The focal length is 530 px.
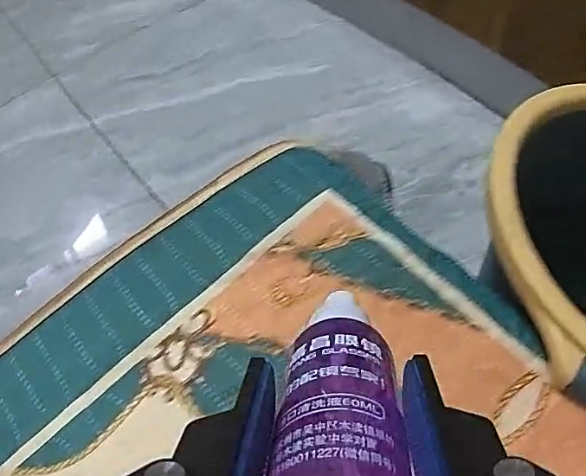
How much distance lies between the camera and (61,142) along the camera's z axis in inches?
27.21

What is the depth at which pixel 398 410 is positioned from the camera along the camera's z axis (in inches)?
4.36

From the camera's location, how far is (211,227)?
0.306m

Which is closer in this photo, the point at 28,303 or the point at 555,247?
the point at 555,247

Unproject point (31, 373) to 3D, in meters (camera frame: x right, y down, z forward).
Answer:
(-0.142, 0.072, 0.257)

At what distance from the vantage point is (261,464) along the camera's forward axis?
0.306 ft

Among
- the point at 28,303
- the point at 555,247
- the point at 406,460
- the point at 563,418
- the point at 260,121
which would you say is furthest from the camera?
the point at 260,121

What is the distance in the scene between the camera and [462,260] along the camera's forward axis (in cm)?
56.7

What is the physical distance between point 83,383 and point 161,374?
0.141 ft

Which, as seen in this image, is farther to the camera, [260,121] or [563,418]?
[260,121]

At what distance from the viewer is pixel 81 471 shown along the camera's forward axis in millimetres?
231

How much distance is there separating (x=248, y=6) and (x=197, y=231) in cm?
69.7

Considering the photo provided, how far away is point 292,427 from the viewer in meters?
0.101

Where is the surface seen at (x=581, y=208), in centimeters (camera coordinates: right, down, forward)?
(25.1, -2.7, 41.8)

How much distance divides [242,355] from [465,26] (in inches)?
22.27

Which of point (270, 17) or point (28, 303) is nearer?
point (28, 303)

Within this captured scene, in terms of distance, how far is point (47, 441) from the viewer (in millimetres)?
238

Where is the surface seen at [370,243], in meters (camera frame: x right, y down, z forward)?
(0.043, 0.003, 0.296)

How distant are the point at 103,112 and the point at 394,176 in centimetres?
41.9

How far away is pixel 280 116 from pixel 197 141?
11.5 cm

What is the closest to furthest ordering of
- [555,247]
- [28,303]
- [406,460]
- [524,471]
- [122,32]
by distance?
[524,471], [406,460], [555,247], [28,303], [122,32]

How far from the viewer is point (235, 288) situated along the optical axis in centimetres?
28.5

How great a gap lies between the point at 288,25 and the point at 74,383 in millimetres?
725
